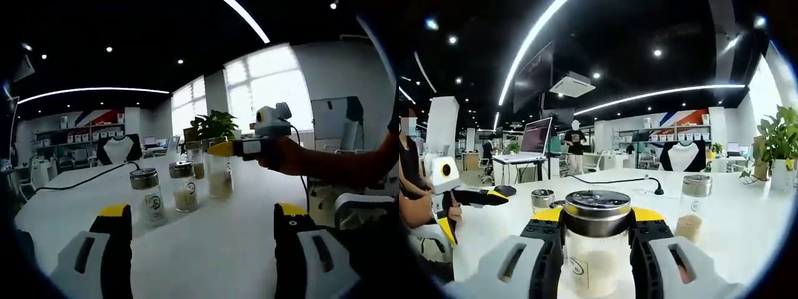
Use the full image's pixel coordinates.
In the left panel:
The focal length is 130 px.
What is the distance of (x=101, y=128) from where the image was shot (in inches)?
143.88

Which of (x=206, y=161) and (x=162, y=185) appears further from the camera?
(x=162, y=185)

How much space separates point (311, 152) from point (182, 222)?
0.905ft

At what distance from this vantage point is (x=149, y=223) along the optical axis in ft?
0.560

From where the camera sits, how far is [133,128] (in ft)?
15.016

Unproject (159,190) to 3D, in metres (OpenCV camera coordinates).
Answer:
(-0.066, 0.063, 0.186)

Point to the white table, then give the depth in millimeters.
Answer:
[206,249], 123 millimeters

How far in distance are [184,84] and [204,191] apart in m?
4.044

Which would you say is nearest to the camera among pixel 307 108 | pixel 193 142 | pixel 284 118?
pixel 284 118

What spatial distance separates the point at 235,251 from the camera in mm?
114

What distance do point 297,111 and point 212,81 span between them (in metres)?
2.088

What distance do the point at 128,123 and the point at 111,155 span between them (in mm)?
4139

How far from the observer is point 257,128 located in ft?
0.921

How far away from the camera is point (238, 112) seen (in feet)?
8.522

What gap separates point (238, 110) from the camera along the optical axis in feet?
8.503

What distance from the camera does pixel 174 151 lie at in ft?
8.255

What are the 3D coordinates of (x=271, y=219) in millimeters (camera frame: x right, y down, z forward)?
(107, 109, 162)
